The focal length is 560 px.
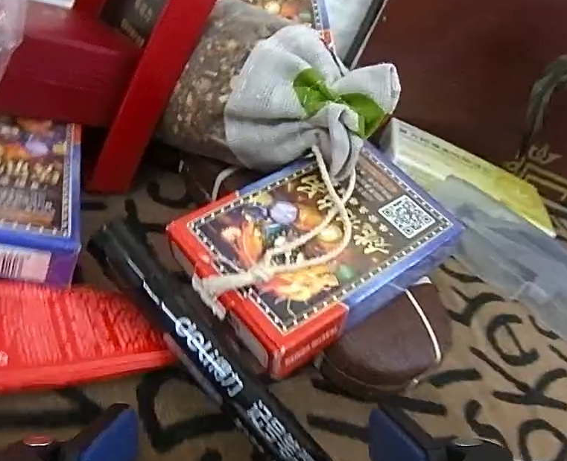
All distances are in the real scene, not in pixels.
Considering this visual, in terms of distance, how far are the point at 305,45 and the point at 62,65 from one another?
0.301ft

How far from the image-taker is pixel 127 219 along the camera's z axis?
22.8 cm

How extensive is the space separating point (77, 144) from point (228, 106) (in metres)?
0.059

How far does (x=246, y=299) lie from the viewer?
6.57 inches

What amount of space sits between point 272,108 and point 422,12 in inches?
7.45

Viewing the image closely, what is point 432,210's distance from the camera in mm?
202

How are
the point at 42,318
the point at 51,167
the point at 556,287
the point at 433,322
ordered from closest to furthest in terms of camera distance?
the point at 42,318
the point at 51,167
the point at 433,322
the point at 556,287

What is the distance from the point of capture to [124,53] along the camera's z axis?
0.671ft

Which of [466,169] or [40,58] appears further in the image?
[466,169]

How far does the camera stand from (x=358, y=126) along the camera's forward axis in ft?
0.621

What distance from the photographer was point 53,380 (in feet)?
0.474

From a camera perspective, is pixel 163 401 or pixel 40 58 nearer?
pixel 163 401

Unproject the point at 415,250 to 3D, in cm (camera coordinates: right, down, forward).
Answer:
(4.6, 0.7, 18.9)

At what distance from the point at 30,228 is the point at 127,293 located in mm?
36

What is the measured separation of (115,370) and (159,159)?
0.135m

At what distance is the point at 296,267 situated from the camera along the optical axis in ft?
0.569

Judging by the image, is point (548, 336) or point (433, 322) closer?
point (433, 322)

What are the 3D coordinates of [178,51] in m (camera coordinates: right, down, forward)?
(-0.040, -0.070, 0.205)

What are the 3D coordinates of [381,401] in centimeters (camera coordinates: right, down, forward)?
(3.8, 6.4, 20.3)

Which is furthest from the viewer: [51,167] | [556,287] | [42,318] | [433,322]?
[556,287]

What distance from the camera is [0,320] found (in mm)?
143

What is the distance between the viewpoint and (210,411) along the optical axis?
172 mm

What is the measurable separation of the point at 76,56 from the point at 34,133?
0.033 meters
